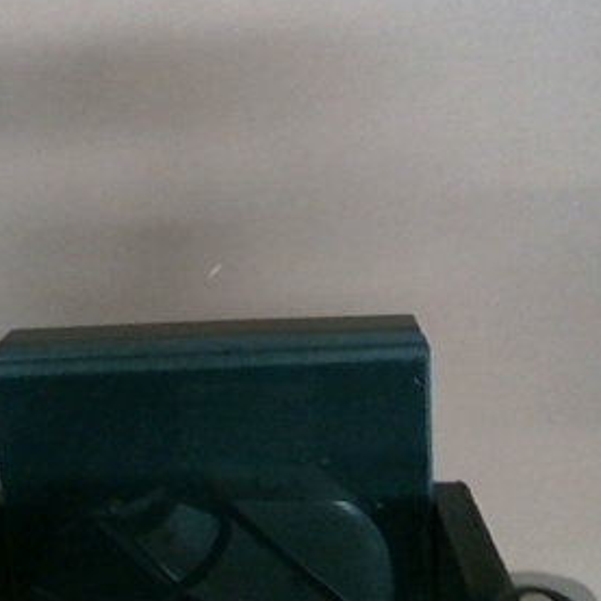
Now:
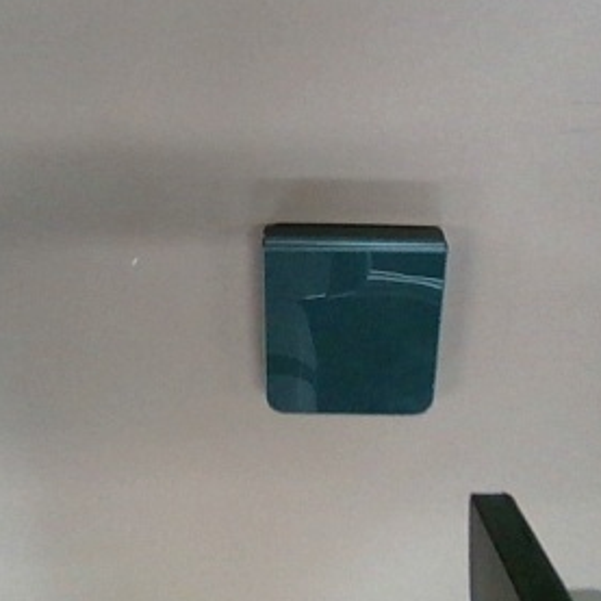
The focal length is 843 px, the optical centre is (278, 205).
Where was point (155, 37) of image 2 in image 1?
out of view
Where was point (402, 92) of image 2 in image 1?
[540, 43]
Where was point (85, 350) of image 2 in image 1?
hidden
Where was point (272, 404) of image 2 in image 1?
hidden
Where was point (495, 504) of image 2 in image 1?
on the gripper
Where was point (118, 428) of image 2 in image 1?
hidden
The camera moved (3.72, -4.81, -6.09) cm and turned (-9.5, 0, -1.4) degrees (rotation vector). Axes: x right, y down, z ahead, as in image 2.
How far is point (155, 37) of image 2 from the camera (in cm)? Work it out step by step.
Match in image 1: out of view, so can't triangulate
Estimated depth ~ 30.3 cm
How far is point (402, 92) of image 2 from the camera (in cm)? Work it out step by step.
Match in image 1: (540, 43)
Lens distortion: small
Corrected for the turn = (540, 43) rotated by (9.5, 0, 1.4) degrees = (558, -101)
Disparity in y = -101 - 92 = -193 px
Pixels from centre = -101 - 205 = -306 px
Depth = (focal length * move down - pixels from centre * move ahead) / disparity = (843 * (-4.81) - (-306) * (-6.09)) / (-193) = (-4054.83 - 1863.54) / (-193) = -5918.37 / (-193) = 30.7 cm
